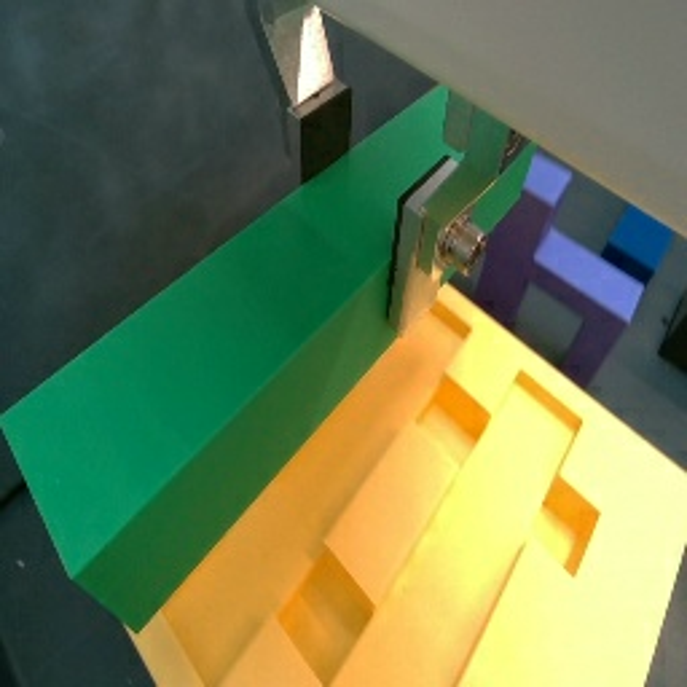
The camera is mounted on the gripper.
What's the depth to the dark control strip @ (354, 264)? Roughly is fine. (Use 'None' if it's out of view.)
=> None
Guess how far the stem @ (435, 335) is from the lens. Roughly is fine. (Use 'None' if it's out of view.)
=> None
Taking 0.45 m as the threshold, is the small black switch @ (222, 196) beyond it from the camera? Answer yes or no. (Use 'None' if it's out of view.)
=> None
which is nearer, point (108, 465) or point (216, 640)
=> Point (108, 465).
